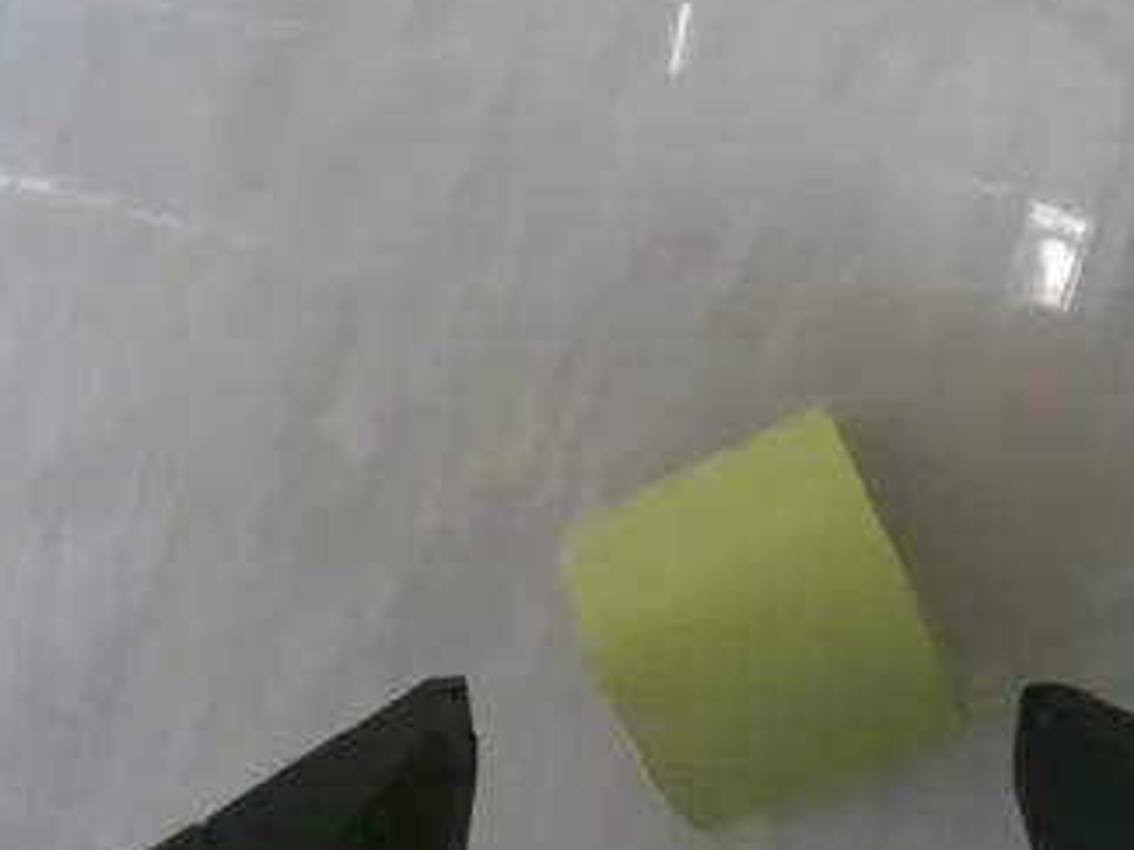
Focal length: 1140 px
1. Determine the physical width of the light green block @ x=764, y=620. I need it in millimeters. No need to be exact. Just the number.
32
